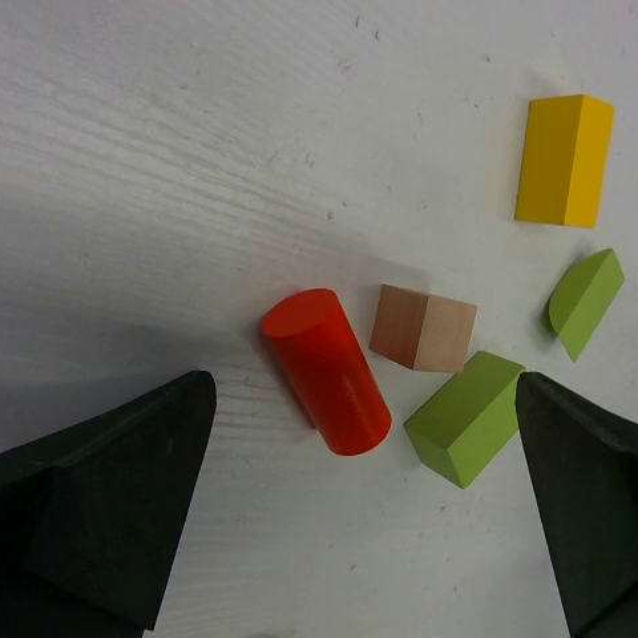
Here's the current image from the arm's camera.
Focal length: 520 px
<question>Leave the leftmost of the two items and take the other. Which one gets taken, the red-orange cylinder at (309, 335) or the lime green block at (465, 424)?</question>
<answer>the lime green block</answer>
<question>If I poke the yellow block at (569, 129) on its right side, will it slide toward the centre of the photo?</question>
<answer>yes</answer>
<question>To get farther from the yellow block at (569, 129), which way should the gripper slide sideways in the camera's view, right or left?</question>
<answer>left</answer>
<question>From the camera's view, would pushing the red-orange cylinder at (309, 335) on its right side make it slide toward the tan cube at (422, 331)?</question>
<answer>no</answer>
